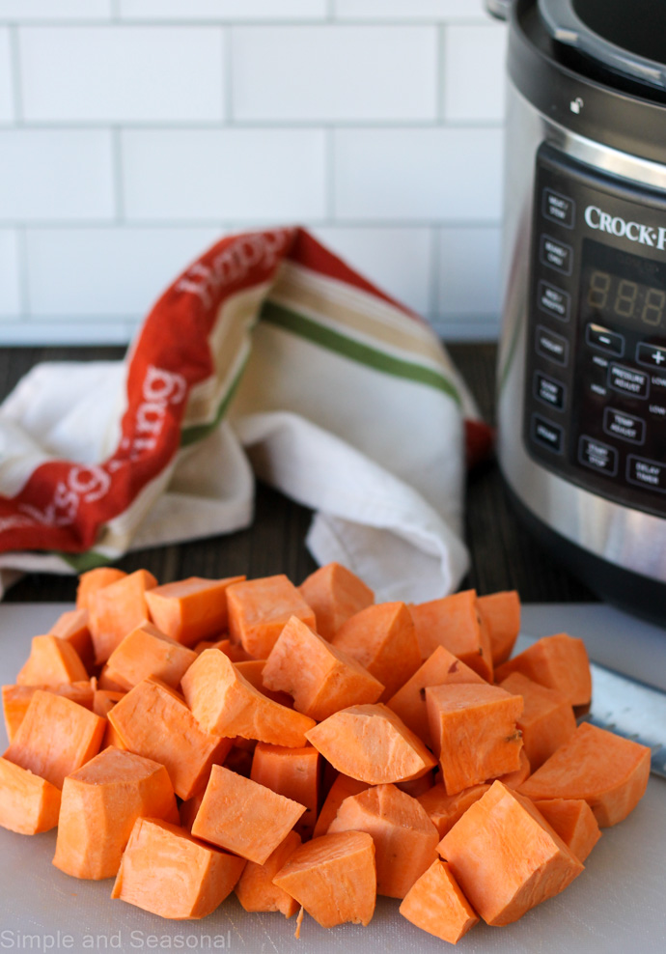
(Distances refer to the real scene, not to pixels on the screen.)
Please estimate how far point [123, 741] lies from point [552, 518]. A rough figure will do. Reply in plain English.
It comes to 30 cm.
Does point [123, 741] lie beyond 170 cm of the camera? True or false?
false
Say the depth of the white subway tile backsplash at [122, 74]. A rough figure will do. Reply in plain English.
It's 118 cm away.
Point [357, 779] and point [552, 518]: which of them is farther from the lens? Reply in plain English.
My answer is point [552, 518].
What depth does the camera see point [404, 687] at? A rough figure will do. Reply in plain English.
80 cm.
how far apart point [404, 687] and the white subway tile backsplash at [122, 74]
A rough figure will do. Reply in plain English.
59 cm
